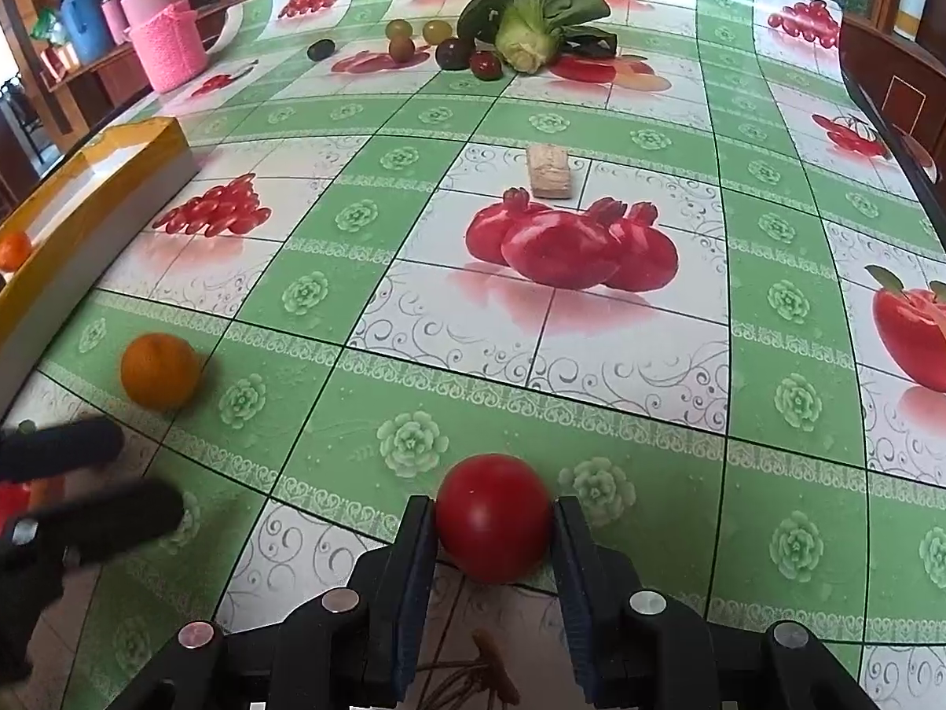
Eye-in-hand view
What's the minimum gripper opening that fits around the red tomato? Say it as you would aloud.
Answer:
one inch
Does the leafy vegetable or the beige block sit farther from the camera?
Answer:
the leafy vegetable
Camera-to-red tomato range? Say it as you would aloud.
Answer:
four inches
